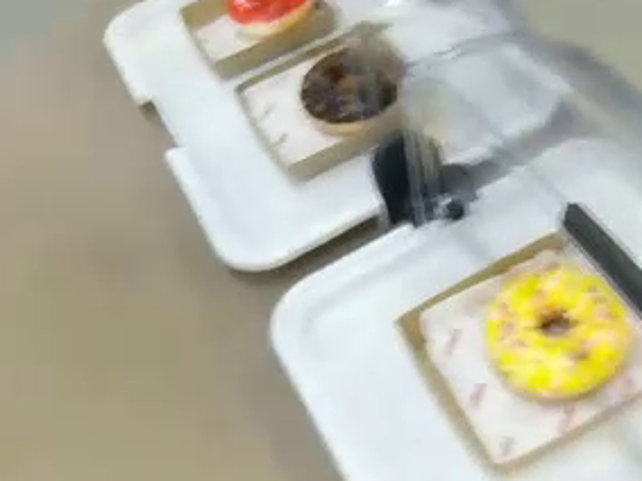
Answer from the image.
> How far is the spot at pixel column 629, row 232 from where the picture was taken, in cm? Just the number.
34.8
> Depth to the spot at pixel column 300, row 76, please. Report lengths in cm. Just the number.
75.3
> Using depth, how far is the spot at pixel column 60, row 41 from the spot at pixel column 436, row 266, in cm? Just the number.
61.1
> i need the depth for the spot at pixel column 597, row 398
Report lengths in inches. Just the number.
19.5
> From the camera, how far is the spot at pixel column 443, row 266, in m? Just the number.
0.592
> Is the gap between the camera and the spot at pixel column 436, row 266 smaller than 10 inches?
no
